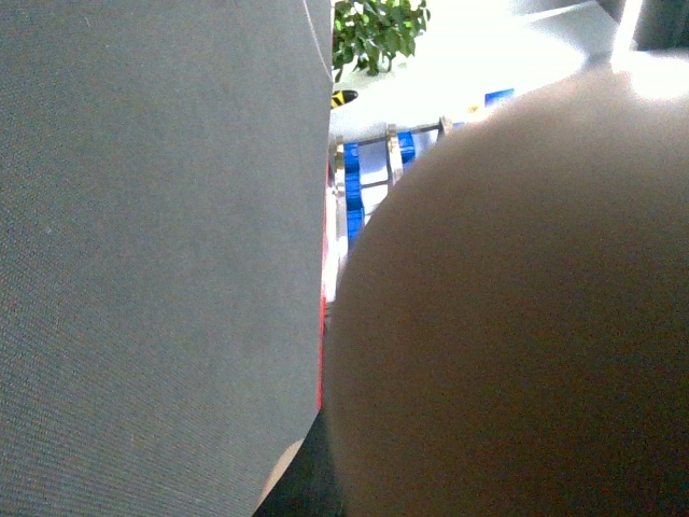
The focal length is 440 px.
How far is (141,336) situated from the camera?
0.888 feet

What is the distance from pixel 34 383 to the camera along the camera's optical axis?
0.649 feet

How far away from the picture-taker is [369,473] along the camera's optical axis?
63 mm

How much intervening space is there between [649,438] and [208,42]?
0.524m

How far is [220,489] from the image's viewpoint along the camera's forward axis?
1.070ft

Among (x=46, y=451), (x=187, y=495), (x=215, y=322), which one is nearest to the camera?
(x=46, y=451)

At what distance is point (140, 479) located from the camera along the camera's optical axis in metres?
0.250

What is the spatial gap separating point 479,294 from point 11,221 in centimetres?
23.1

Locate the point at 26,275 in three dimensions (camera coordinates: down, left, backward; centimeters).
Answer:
(0.4, 15.7, -20.3)

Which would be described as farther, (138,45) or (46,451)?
(138,45)

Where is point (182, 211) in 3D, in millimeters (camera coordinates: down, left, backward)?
(-45, 139, -345)

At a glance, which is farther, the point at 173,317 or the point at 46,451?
the point at 173,317

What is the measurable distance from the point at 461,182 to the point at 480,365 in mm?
25

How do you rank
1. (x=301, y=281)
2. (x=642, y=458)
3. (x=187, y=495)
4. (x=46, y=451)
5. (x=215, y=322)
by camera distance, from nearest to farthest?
1. (x=642, y=458)
2. (x=46, y=451)
3. (x=187, y=495)
4. (x=215, y=322)
5. (x=301, y=281)

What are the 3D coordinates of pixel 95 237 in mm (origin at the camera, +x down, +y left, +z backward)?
(-17, 151, -248)

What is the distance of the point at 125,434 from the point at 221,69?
0.397 meters

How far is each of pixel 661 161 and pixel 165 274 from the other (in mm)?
310

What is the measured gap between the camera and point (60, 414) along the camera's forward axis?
0.208 m

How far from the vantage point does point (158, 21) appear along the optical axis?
364mm

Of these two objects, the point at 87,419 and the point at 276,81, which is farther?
the point at 276,81

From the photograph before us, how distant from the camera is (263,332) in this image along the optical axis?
1.512 feet

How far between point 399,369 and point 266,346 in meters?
0.419

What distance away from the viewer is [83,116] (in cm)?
25.6
